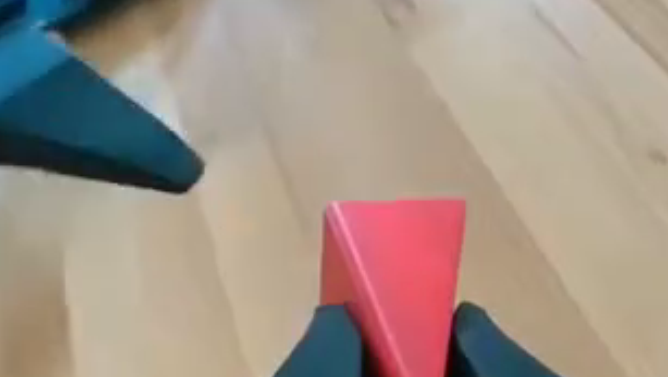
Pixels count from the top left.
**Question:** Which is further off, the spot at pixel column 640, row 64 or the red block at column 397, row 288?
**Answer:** the spot at pixel column 640, row 64

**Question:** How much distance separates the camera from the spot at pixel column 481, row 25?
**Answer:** 40.4 centimeters

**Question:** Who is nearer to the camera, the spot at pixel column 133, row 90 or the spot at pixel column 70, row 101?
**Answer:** the spot at pixel column 70, row 101

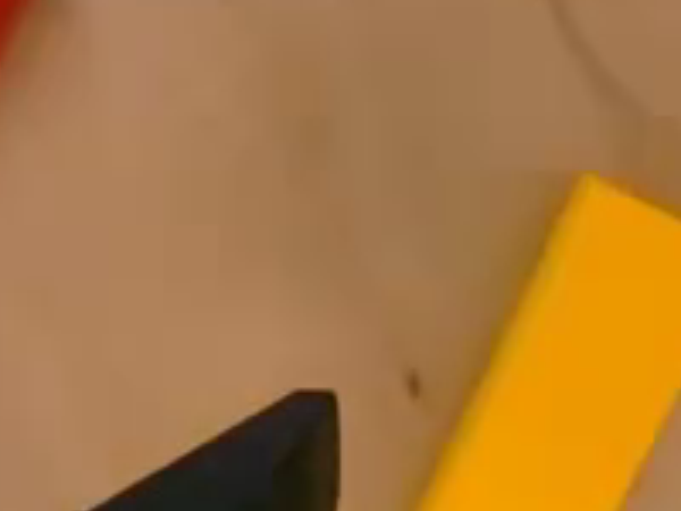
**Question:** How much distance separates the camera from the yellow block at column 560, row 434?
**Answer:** 19.1 centimeters

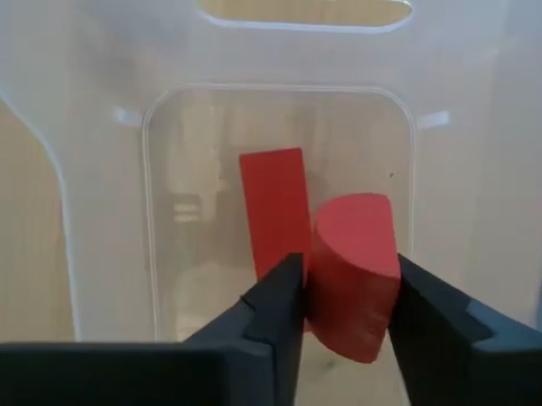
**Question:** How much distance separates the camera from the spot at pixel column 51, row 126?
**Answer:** 16.0 centimeters

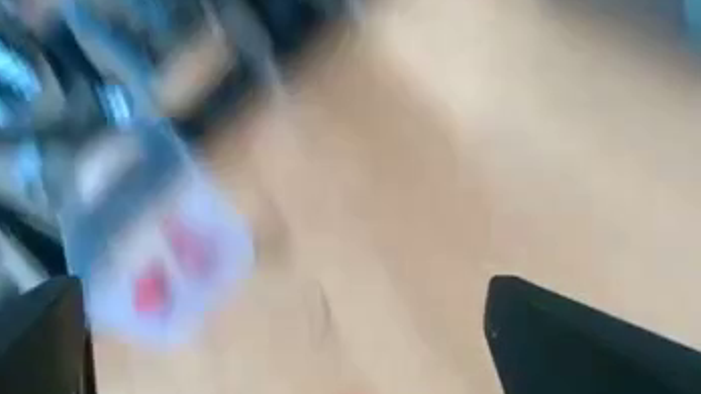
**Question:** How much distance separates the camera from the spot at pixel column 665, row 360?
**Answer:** 7.8 centimeters

